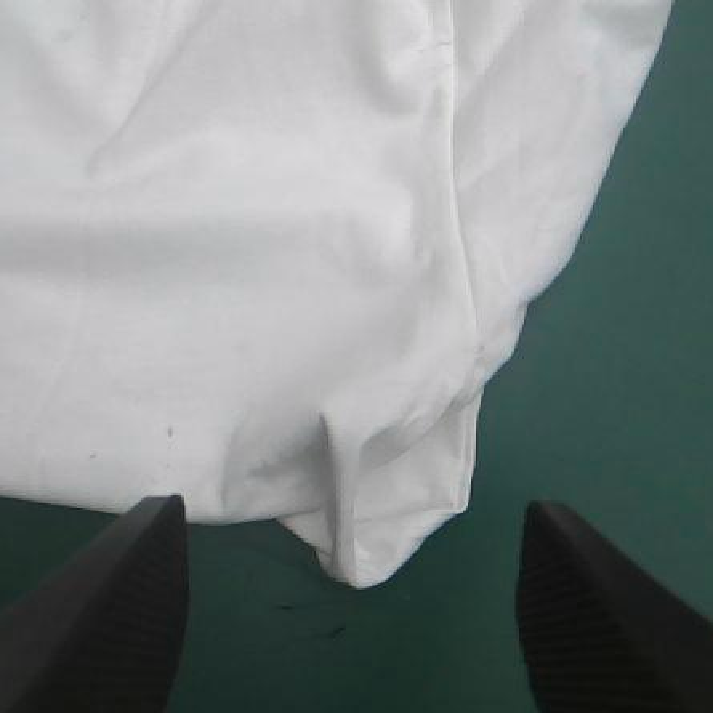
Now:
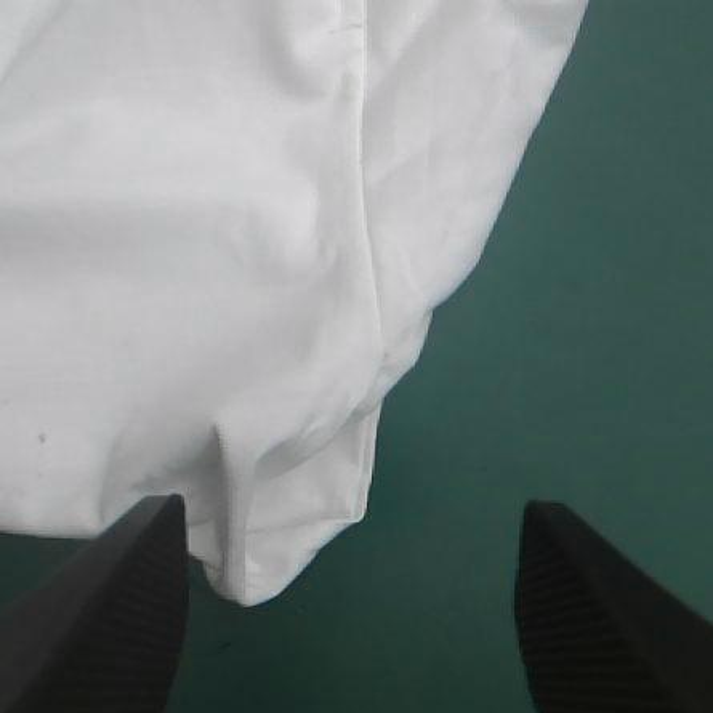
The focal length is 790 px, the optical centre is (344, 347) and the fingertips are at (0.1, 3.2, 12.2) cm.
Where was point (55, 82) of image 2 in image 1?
[176, 115]
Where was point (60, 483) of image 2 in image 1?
[186, 472]
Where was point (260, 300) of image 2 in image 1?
[361, 300]
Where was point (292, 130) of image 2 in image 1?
[387, 143]
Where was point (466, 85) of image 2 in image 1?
[553, 90]
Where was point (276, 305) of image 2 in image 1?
[376, 304]
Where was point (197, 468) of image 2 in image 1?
[308, 455]
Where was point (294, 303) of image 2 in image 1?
[393, 301]
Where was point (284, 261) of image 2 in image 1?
[383, 264]
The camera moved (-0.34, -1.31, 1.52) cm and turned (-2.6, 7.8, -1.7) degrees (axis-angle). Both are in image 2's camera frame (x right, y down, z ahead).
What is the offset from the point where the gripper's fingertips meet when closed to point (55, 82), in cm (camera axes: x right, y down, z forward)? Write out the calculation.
Match in image 1: (176, 115)
Lens distortion: small
With the camera's turn undone = (176, 115) rotated by (2.6, -7.8, 1.7) degrees = (64, 59)
Shift in y = 59 - 82 = -23 px
Pixels from centre = 59 - 347 = -288 px
Depth = (focal length · move down - pixels from centre · move ahead) / shift = (790 · (-1.31) - (-288) · 1.52) / (-23) = (-1034.9 - (-437.76)) / (-23) = -597.14 / (-23) = 26.0 cm
Right of the camera ≈ -9.4 cm
Down from the camera ≈ -8.6 cm
Offset = (right, down, depth) - fingertips = (-9.4, -8.6, 26.0) - (0.1, 3.2, 12.2) = (-9.5, -11.8, 13.8) cm
Would the fingertips close on that exact spot? no
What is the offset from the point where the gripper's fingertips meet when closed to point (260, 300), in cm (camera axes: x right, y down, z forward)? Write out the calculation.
Match in image 1: (361, 300)
Lens distortion: small
With the camera's turn undone = (361, 300) rotated by (2.6, -7.8, 1.7) degrees = (255, 262)
Shift in y = 262 - 300 = -38 px
Pixels from centre = 262 - 347 = -85 px
Depth = (focal length · move down - pixels from centre · move ahead) / shift = (790 · (-1.31) - (-85) · 1.52) / (-38) = (-1034.9 - (-129.2)) / (-38) = -905.7 / (-38) = 23.8 cm
Right of the camera = (x - centre x) · depth / focal length = (260 - 344) · 23.8 / 790 = -2.5 cm
Down from the camera = (y - centre y) · depth / focal length = (300 - 347) · 23.8 / 790 = -1.4 cm
Offset = (right, down, depth) - fingertips = (-2.5, -1.4, 23.8) - (0.1, 3.2, 12.2) = (-2.6, -4.6, 11.6) cm
Would the fingertips close on that exact spot? no
